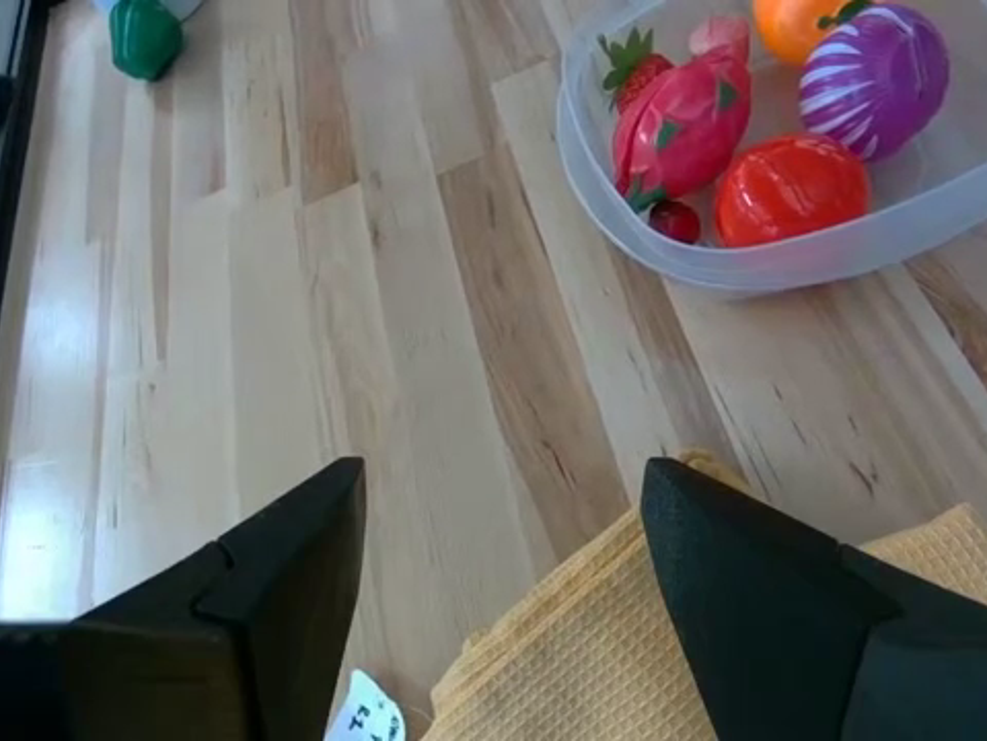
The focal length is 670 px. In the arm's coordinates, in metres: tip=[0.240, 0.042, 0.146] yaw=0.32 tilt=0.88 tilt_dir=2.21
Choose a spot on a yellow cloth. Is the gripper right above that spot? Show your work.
Yellow cloth: at (572, 672)
Going straight down, the gripper lands at: (626, 600)
Error right in the image ≈ -0.020 m
Error up in the image ≈ -0.020 m
Image right, in the arm's axes = (cos(yaw), sin(yaw)) = (cos(0.32), sin(0.32)) = (0.949, 0.315)
Image up, in the arm's axes = (-sin(yaw), cos(yaw)) = (-0.315, 0.949)
Move = error right × image right + error up × image up = -0.020 × (0.949, 0.315) + (-0.020) × (-0.315, 0.949) = (-0.013, -0.025) m
New position = tip + move = (0.240, 0.042) + (-0.013, -0.025) = (0.227, 0.017) m
Distance to move = √((-0.013)² + (-0.025)²) = 0.028 m
Lined up (within 0.02 m)? 0.028 ≥ 0.02, so no
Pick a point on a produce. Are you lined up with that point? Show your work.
Produce: at (874, 81)
Going straight down, the gripper lands at: (626, 600)
Error right in the image ≈ 0.114 m
Error up in the image ≈ 0.176 m
Image right, in the arm's axes = (cos(yaw), sin(yaw)) = (cos(0.32), sin(0.32)) = (0.949, 0.315)
Image up, in the arm's axes = (-sin(yaw), cos(yaw)) = (-0.315, 0.949)
Move = error right × image right + error up × image up = 0.114 × (0.949, 0.315) + 0.176 × (-0.315, 0.949) = (0.053, 0.203) m
New position = tip + move = (0.240, 0.042) + (0.053, 0.203) = (0.293, 0.245) m
Distance to move = √(0.053² + 0.203²) = 0.210 m
Lined up (within 0.02 m)? 0.210 ≥ 0.02, so no
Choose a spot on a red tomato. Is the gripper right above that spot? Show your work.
Red tomato: at (796, 188)
Going straight down, the gripper lands at: (626, 600)
Error right in the image ≈ 0.081 m
Error up in the image ≈ 0.145 m
Image right, in the arm's axes = (cos(yaw), sin(yaw)) = (cos(0.32), sin(0.32)) = (0.949, 0.315)
Image up, in the arm's axes = (-sin(yaw), cos(yaw)) = (-0.315, 0.949)
Move = error right × image right + error up × image up = 0.081 × (0.949, 0.315) + 0.145 × (-0.315, 0.949) = (0.031, 0.163) m
New position = tip + move = (0.240, 0.042) + (0.031, 0.163) = (0.271, 0.205) m
Distance to move = √(0.031² + 0.163²) = 0.166 m
Lined up (within 0.02 m)? 0.166 ≥ 0.02, so no
